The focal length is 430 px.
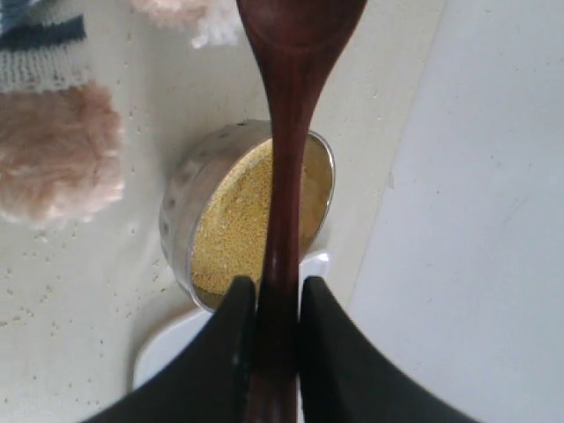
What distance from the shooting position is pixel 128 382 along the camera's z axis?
0.353m

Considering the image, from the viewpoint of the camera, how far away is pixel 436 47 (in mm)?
501

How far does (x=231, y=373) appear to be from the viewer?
0.073 meters

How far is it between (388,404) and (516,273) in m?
0.500

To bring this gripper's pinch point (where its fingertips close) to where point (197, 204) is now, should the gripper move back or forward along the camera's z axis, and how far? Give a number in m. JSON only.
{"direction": "forward", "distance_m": 0.117}

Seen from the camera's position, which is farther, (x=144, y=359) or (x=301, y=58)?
(x=144, y=359)

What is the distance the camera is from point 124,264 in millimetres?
299

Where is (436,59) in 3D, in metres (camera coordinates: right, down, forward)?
(0.181, -0.154, 0.504)

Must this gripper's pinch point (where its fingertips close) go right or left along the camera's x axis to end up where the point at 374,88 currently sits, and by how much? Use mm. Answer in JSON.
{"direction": "right", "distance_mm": 99}

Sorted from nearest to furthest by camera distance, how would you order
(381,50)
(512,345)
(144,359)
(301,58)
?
(301,58) < (144,359) < (381,50) < (512,345)

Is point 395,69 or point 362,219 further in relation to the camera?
point 362,219

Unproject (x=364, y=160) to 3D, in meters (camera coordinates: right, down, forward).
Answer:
(0.098, -0.037, 0.506)

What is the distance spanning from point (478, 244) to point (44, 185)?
19.51 inches

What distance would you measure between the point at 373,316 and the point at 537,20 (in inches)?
17.14

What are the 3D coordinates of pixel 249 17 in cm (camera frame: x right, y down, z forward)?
(-0.8, -4.8, 11.9)

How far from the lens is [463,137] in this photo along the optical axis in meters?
0.502

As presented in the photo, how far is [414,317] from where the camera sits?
60.3cm

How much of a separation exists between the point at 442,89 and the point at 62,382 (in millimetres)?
469

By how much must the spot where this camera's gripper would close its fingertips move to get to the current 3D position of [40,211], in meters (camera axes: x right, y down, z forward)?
(-0.074, -0.026, 0.017)

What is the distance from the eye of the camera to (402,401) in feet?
0.214

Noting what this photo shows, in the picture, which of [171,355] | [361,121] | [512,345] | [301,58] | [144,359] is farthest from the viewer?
[512,345]

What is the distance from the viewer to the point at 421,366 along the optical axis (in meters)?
0.612

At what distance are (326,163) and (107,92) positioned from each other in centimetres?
18.5

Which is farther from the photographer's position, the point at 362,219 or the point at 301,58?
the point at 362,219

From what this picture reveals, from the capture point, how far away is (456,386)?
57.8 cm

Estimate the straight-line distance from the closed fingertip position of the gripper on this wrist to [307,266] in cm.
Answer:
38.4

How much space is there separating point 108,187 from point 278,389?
8.7cm
